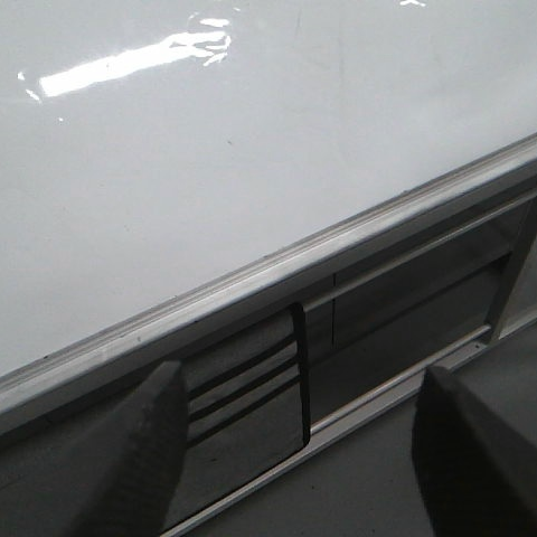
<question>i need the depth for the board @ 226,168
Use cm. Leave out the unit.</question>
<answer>32.6</answer>
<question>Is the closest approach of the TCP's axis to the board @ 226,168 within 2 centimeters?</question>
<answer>no</answer>
